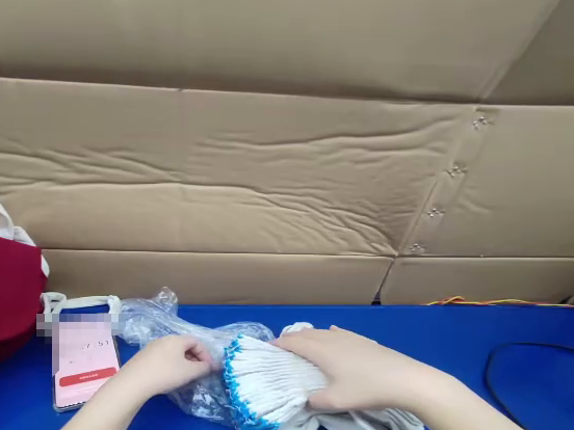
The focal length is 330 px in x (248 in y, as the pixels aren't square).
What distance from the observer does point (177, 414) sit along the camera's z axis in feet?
0.92

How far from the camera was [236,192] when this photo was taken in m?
0.47

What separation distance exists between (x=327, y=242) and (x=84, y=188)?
373mm

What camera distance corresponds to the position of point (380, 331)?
1.760ft

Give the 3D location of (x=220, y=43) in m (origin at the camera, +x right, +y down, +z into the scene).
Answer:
(-0.072, -0.221, 0.375)

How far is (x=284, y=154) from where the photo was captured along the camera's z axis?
1.514 ft

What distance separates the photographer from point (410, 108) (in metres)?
0.47

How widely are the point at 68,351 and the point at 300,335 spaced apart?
11.57 inches

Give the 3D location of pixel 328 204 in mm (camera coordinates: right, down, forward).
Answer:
(56, -17, 513)

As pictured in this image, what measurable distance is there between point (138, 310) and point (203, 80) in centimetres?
38.0

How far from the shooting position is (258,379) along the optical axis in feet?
0.95

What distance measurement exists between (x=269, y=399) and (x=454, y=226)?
0.46m

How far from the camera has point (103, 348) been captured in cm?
34.9

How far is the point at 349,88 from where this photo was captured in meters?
0.44

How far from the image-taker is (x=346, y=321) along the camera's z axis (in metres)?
0.56

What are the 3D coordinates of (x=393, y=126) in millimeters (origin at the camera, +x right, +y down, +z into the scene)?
(122, -135, 478)
